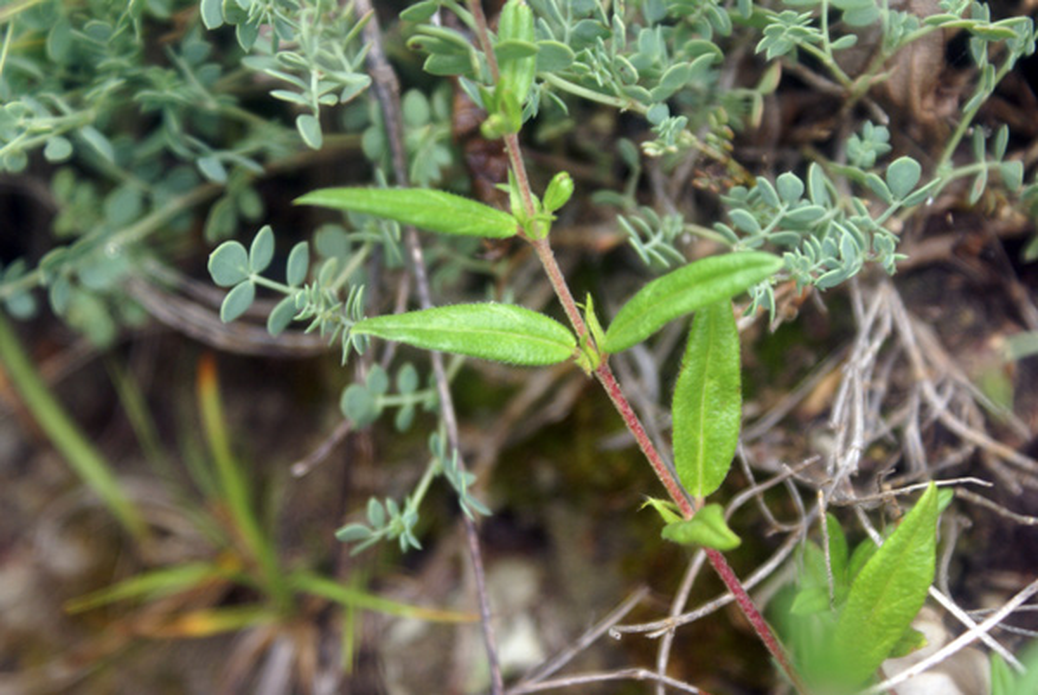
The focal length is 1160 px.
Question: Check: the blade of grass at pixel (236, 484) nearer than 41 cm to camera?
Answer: yes

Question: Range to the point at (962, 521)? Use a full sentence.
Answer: Along the camera's viewing axis, the point at (962, 521) is 14.3 cm out.

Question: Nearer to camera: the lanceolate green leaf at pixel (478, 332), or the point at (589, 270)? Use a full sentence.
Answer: Looking at the lanceolate green leaf at pixel (478, 332) and the point at (589, 270), the camera sits closer to the lanceolate green leaf at pixel (478, 332).

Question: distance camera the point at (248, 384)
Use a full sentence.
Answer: Judging by eye, the point at (248, 384) is 21.4 cm from the camera.

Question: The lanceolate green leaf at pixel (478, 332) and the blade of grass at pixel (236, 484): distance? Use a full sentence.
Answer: Between the lanceolate green leaf at pixel (478, 332) and the blade of grass at pixel (236, 484), the distance is 10.2 cm.

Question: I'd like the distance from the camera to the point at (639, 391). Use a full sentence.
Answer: Relative to the camera, the point at (639, 391) sits at a depth of 16.4 cm.

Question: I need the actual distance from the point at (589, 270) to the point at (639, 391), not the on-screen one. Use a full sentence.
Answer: The distance separating the point at (589, 270) and the point at (639, 391) is roughly 2.2 cm.

